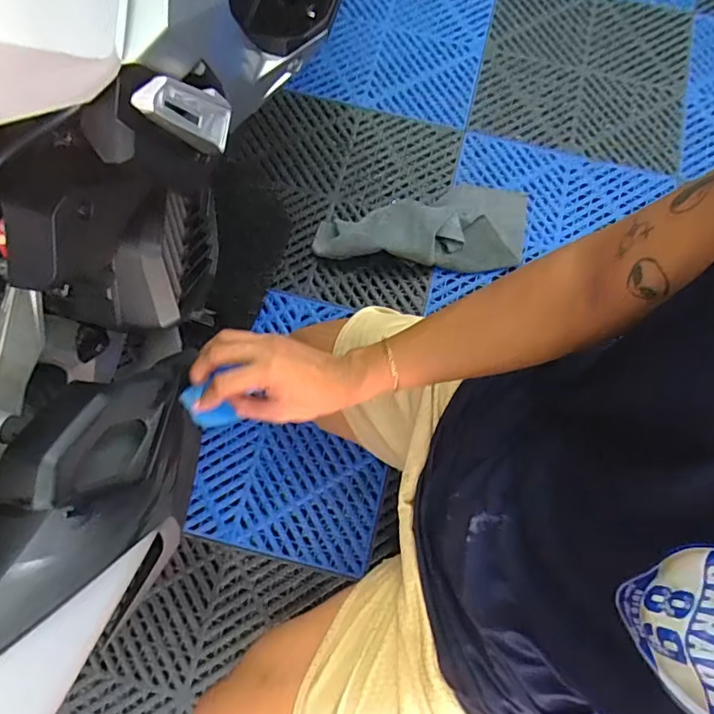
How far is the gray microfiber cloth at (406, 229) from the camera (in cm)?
89.6
